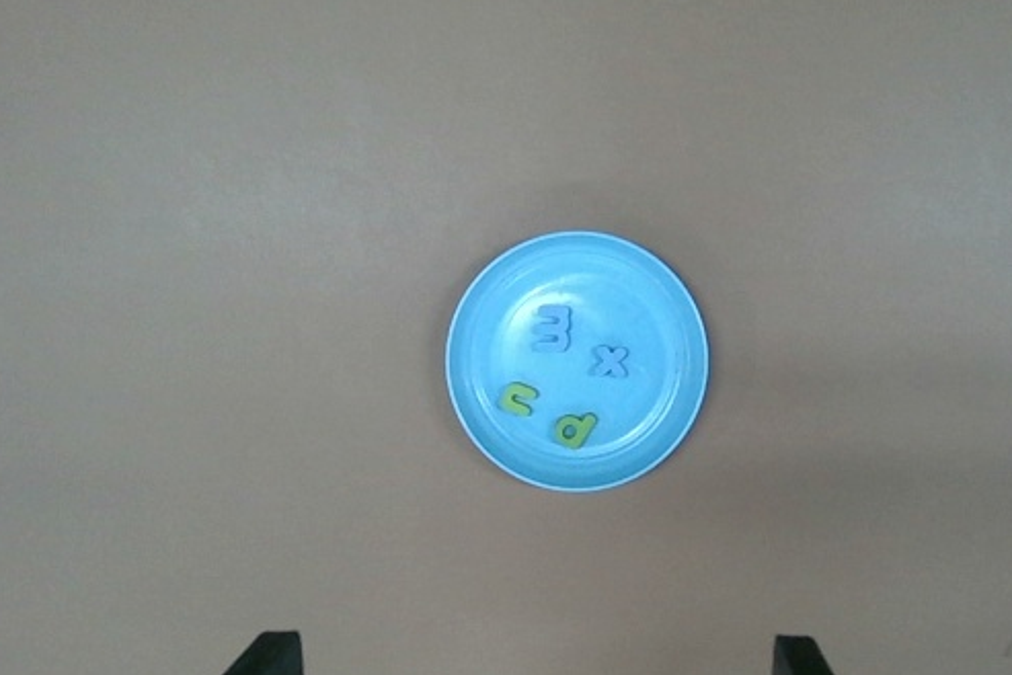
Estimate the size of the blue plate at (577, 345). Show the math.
Physical span ≈ 20.0 cm
Opposite edges: (446, 362), (707, 362)
Span in pixels = 707 − 446 = 261 px
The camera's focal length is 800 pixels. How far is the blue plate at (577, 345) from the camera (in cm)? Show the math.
Distance = focal length × physical span ÷ span in pixels = 800 × 20.0 ÷ 261 = 61.3 cm
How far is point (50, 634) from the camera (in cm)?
65.9
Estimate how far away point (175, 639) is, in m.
0.662
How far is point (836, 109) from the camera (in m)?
0.610
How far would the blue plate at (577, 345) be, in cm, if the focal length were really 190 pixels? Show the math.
Distance = focal length × physical span ÷ span in pixels = 190 × 20.0 ÷ 261 = 14.6 cm
